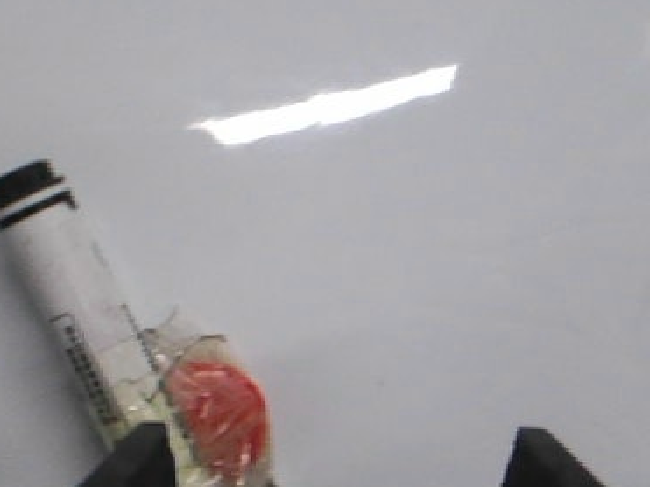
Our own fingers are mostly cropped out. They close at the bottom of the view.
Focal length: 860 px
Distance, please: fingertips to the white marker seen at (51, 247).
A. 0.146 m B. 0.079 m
B

